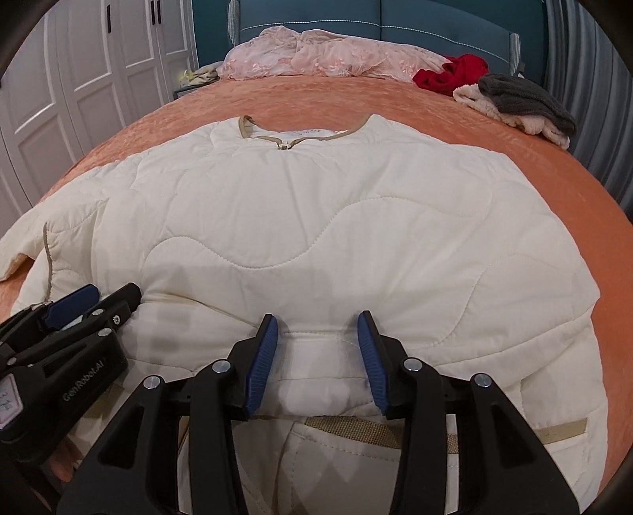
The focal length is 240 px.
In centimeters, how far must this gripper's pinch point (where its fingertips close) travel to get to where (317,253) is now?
3.9

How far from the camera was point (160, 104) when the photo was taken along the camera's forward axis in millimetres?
1175

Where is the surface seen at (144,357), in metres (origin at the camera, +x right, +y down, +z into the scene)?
(-0.086, 0.051, 0.093)

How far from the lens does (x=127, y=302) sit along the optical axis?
10.9 centimetres

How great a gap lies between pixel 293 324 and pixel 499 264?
0.401 ft

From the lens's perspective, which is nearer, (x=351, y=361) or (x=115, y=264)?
(x=351, y=361)

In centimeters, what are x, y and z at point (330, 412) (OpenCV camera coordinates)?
(0.5, 5.9, 7.9)

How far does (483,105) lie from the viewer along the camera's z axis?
570mm

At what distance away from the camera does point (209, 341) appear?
10.1 centimetres

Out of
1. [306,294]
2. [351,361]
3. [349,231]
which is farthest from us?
[349,231]

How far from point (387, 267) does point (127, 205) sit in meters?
0.22

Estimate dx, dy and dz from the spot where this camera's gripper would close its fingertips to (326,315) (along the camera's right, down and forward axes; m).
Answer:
(0.004, -0.010, -0.021)

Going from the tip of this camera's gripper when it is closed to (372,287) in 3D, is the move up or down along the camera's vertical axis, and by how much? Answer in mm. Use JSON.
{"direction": "up", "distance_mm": 22}

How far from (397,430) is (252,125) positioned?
36.2cm

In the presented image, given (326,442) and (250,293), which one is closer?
(326,442)

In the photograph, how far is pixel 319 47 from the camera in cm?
81.8

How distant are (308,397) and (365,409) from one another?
23mm

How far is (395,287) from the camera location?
0.378 ft

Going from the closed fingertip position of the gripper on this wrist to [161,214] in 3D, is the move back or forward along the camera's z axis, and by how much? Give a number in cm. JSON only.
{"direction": "forward", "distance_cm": 2.6}

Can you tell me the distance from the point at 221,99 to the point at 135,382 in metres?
0.74

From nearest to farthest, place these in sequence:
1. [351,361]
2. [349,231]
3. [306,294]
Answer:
[351,361], [306,294], [349,231]

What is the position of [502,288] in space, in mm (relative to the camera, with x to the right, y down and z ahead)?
(105, 17, 106)

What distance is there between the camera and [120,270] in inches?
5.08

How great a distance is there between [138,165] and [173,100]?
1.69 meters

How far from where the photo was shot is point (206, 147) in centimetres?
24.3

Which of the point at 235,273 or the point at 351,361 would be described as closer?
the point at 351,361

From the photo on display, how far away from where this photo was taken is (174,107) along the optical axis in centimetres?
58.7
